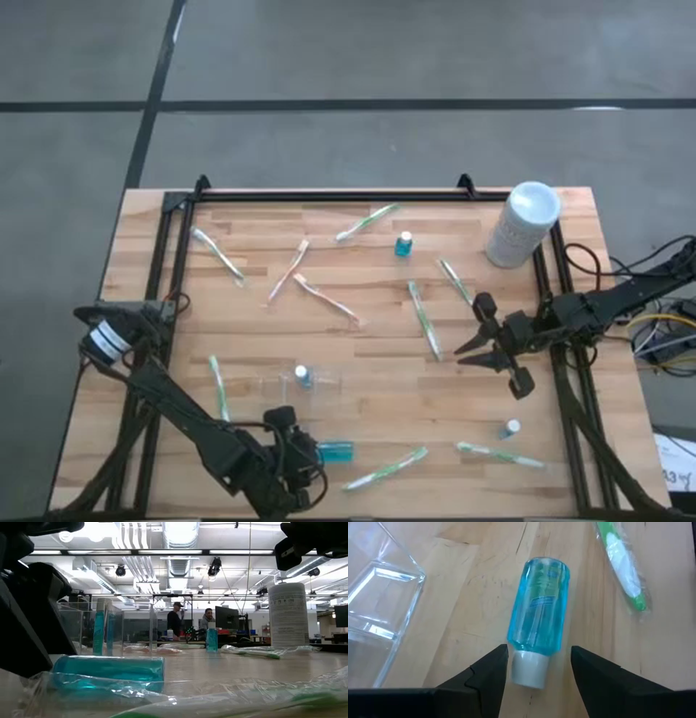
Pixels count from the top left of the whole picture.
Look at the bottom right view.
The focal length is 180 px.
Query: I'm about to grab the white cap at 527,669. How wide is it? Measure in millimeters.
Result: 23 mm
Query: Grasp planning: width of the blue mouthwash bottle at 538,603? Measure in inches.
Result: 1.4 in
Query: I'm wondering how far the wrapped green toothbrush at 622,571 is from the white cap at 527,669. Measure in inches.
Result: 4.1 in
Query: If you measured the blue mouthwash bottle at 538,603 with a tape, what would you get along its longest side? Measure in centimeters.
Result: 8.8 cm
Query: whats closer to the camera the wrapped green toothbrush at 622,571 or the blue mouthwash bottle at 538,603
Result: The blue mouthwash bottle
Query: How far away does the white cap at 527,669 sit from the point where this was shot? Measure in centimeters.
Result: 10.6 cm
